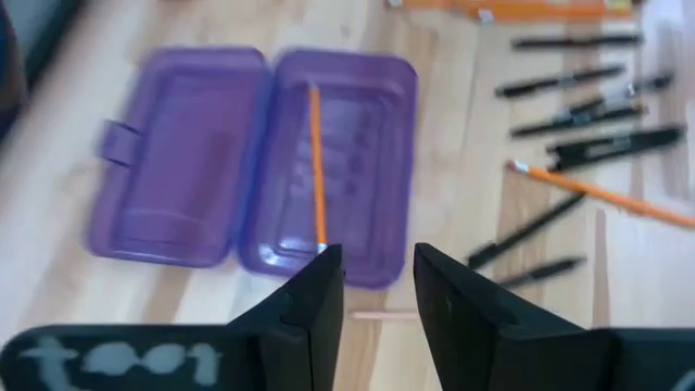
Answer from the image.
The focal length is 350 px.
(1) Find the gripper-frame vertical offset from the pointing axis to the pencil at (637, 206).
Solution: Down 6.4 cm
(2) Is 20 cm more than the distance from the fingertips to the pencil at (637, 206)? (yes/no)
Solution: No
